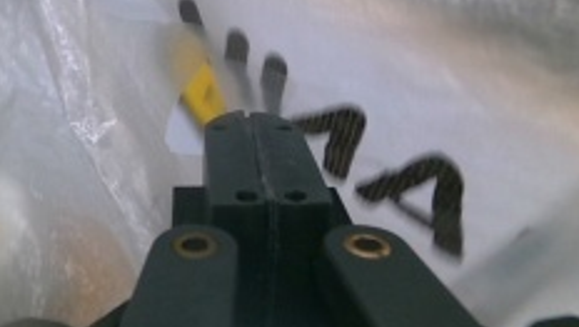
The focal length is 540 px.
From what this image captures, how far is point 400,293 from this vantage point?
64 mm

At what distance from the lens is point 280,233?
7.8 cm

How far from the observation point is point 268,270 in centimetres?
8.0

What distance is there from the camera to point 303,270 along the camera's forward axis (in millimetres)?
80

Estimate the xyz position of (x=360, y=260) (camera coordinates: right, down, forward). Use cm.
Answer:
(0.8, 1.2, 6.8)

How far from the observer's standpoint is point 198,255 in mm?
67

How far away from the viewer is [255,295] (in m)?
0.080

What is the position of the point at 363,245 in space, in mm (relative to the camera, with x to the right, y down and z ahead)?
(9, 10, 72)

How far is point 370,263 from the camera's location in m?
0.068

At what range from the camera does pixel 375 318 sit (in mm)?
61

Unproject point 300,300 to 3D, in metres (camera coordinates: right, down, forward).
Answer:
(0.001, 0.019, 0.080)

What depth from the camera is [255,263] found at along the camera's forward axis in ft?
0.261
